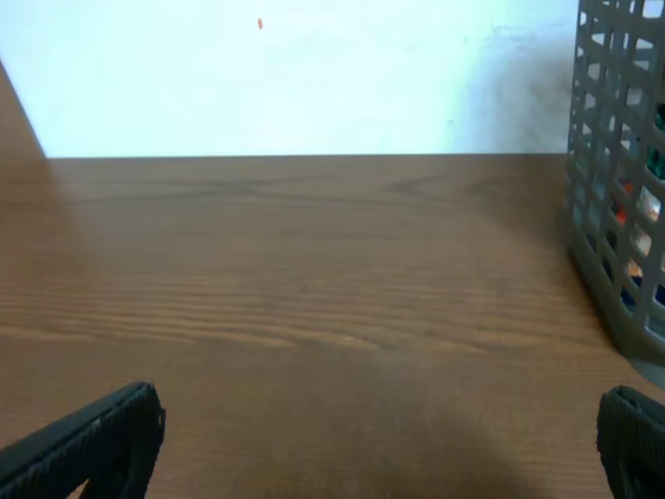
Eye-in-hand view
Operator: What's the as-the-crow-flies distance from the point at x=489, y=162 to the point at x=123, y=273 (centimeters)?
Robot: 43.4 centimeters
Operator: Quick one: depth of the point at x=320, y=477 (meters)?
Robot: 0.248 meters
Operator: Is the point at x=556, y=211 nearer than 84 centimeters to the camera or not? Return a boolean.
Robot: true
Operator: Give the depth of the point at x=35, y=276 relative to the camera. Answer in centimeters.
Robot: 44.4 centimeters
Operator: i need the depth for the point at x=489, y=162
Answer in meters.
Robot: 0.561 meters
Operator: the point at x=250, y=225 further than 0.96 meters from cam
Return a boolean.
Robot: false
